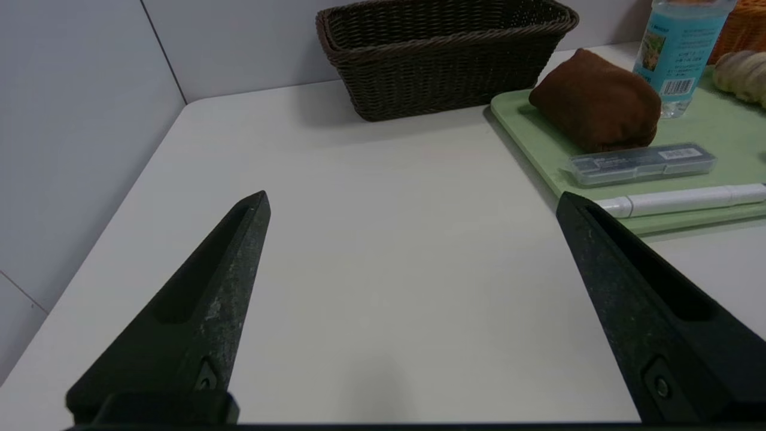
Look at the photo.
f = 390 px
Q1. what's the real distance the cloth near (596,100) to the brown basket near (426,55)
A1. Estimated: 17.7 cm.

